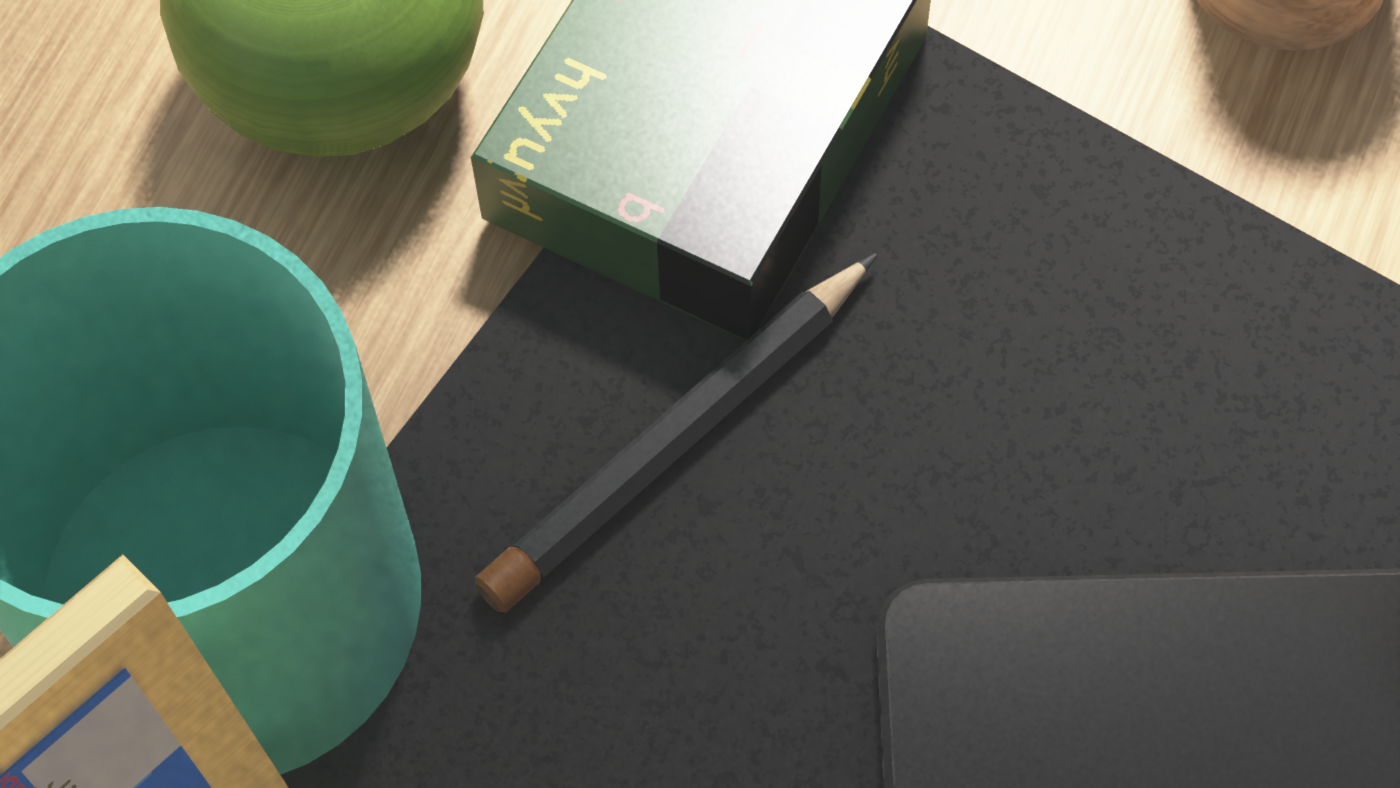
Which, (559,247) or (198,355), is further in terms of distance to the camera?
(559,247)

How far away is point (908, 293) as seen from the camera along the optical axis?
0.580 m

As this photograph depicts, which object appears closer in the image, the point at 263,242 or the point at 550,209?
the point at 263,242

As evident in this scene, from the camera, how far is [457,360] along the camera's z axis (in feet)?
1.884

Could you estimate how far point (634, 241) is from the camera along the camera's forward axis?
55.9cm

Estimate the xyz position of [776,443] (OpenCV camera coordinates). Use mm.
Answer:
(17, 11, 565)

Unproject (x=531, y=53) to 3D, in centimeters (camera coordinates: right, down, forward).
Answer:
(-3.9, -7.9, 61.0)

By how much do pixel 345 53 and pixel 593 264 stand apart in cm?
7.3

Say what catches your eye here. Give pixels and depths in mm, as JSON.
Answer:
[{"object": "pencil", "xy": [664, 441], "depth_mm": 555}]

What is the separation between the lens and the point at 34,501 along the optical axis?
1.751 feet

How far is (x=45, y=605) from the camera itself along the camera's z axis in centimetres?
44.9

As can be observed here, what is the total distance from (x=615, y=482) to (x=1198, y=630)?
0.125 m

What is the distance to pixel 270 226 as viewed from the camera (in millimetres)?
592

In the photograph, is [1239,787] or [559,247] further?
[559,247]

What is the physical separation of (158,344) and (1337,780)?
0.826ft

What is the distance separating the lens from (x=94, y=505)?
0.556 m

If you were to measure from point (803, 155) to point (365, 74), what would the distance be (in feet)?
0.311

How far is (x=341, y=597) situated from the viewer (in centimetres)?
48.6
